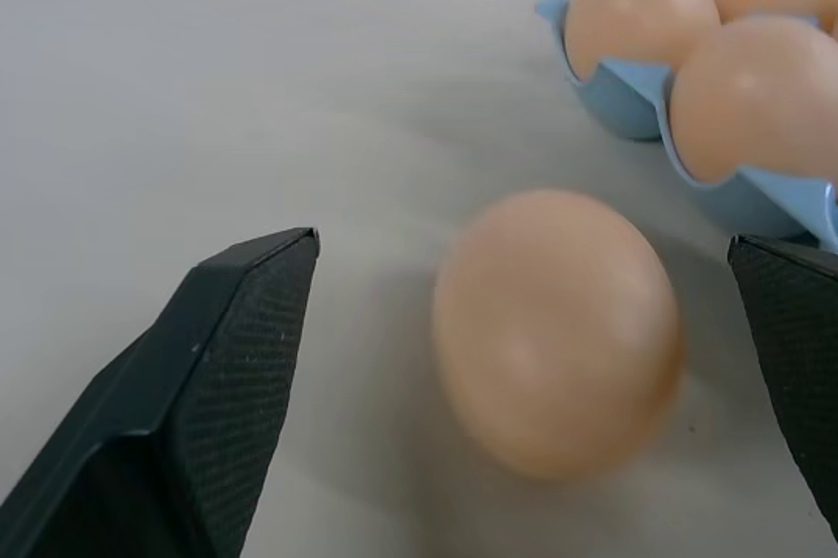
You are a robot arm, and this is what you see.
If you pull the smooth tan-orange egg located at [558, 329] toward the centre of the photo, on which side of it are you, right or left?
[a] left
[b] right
[a]
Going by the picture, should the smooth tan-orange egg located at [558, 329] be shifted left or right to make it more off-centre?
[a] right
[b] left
[a]
